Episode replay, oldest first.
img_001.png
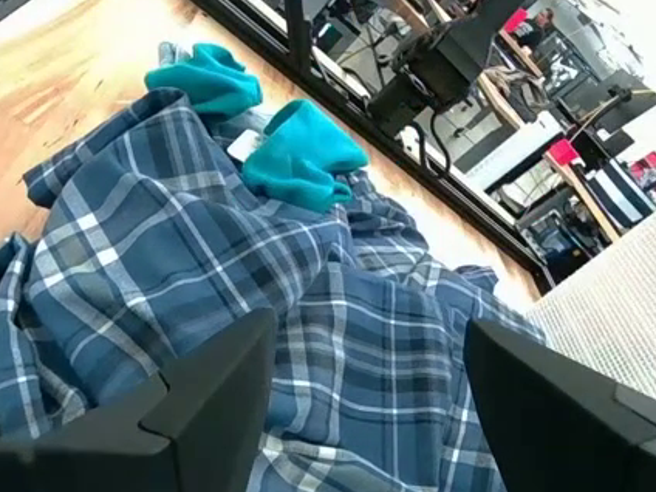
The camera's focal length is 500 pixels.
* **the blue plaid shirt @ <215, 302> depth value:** 154 millimeters
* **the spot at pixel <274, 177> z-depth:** 214 millimeters
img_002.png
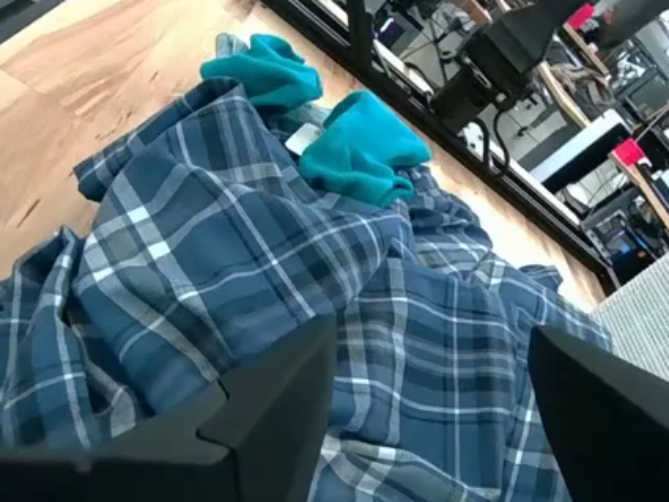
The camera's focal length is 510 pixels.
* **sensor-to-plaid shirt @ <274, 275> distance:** 157 millimeters
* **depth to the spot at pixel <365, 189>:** 209 millimeters
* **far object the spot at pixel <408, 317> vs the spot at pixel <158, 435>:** the spot at pixel <408, 317>
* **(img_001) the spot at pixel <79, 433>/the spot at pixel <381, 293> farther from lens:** the spot at pixel <381, 293>
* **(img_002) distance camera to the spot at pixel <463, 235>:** 288 millimeters
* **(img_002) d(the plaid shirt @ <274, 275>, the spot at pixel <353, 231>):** 31 millimeters
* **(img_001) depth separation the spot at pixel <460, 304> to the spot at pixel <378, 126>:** 391 millimeters
